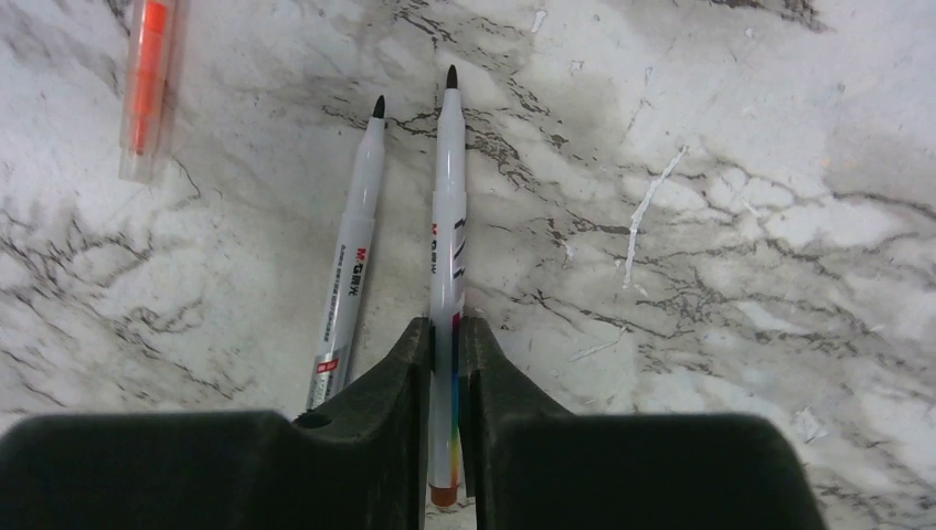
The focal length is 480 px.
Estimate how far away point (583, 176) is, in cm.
14.3
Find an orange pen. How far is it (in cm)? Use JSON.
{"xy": [150, 38], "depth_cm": 14.7}
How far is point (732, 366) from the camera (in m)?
0.146
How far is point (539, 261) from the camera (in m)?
0.147
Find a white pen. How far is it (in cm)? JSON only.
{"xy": [352, 247], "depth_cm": 14.8}
